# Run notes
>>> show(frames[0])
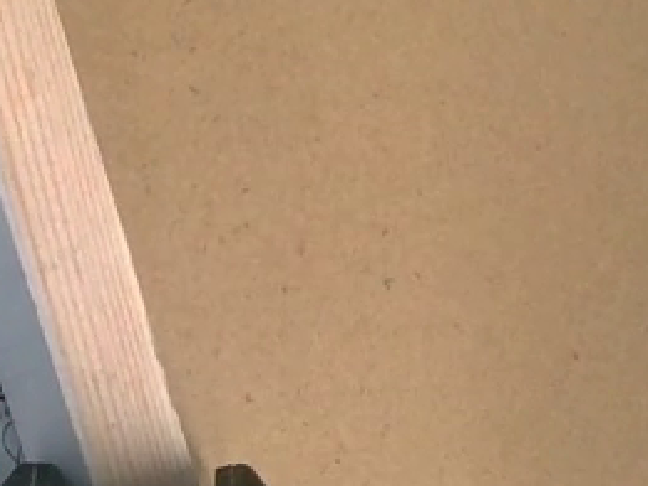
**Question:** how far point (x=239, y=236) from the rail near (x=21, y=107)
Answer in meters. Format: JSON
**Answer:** {"value_m": 0.043}

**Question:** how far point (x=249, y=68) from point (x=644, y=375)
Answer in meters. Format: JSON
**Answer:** {"value_m": 0.107}

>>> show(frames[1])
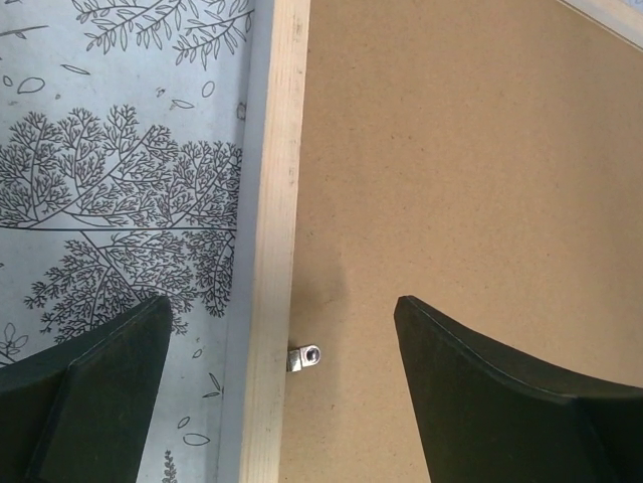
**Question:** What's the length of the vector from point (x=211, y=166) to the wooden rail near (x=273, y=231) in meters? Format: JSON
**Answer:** {"value_m": 0.035}

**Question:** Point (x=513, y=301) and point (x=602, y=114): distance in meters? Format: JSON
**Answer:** {"value_m": 0.156}

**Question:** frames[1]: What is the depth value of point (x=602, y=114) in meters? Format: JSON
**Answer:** {"value_m": 0.301}

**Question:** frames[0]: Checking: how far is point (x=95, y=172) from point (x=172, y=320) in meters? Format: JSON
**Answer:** {"value_m": 0.027}

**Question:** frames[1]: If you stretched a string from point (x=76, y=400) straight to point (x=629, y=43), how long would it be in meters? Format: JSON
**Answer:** {"value_m": 0.401}

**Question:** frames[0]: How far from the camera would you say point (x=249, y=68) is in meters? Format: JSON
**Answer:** {"value_m": 0.166}

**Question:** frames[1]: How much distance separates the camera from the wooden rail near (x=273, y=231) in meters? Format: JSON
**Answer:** {"value_m": 0.163}

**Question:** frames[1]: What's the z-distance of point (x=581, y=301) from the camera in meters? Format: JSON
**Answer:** {"value_m": 0.271}

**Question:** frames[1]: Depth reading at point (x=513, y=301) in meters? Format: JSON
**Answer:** {"value_m": 0.241}

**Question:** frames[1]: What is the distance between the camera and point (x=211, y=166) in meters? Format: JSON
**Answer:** {"value_m": 0.163}

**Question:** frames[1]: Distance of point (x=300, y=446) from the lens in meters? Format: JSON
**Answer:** {"value_m": 0.173}

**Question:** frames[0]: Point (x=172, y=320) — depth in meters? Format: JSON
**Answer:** {"value_m": 0.155}

